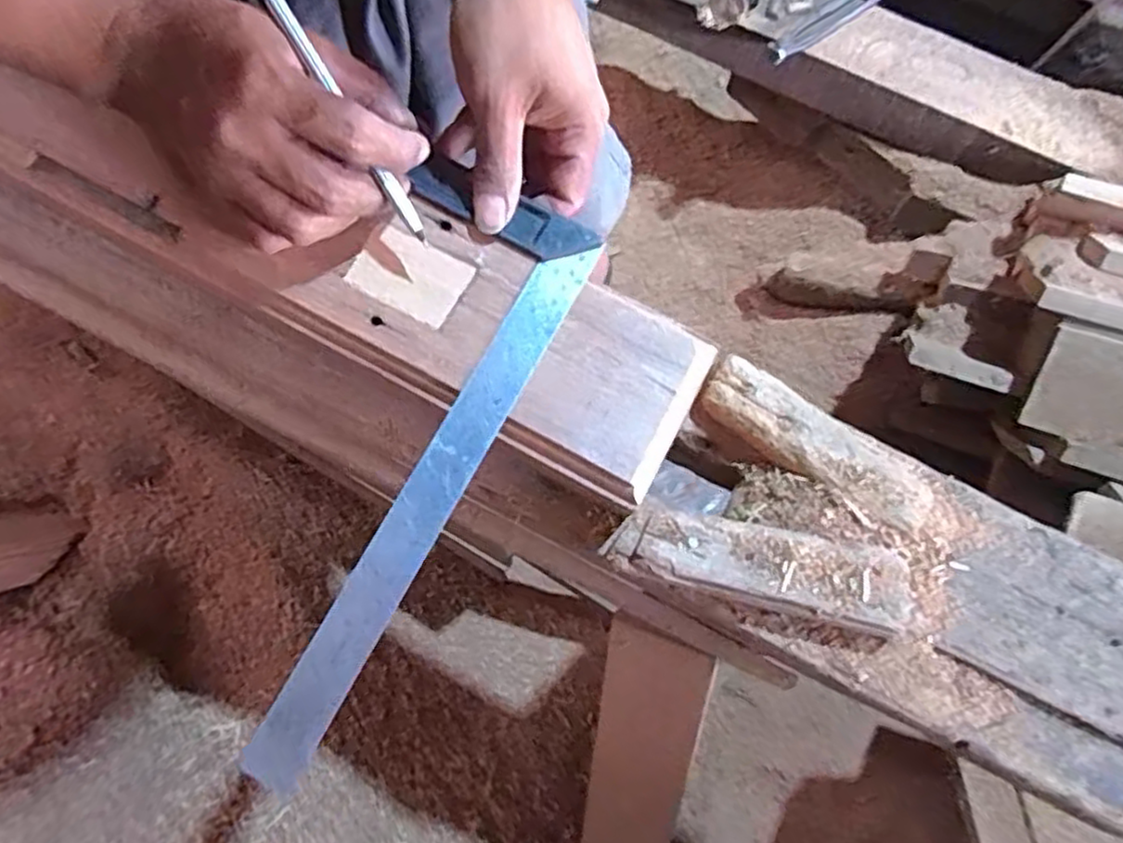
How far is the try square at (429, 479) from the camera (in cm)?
34.4
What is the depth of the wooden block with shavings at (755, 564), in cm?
36.8
